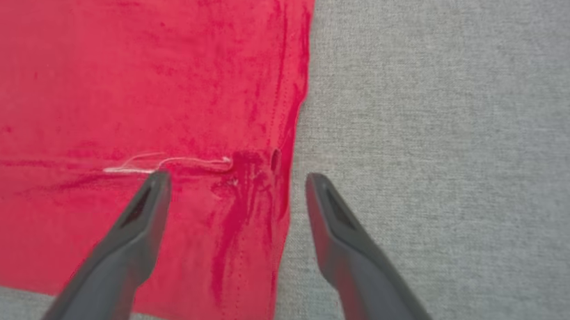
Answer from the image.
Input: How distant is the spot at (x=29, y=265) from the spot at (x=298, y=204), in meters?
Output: 0.135 meters
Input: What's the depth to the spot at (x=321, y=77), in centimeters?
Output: 18.3 centimeters
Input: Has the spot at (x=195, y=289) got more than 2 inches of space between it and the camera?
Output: yes
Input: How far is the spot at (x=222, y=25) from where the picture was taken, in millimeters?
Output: 190 millimeters
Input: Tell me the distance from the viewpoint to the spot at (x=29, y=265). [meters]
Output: 0.149 meters
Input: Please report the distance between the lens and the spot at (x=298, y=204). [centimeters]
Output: 16.0 centimeters
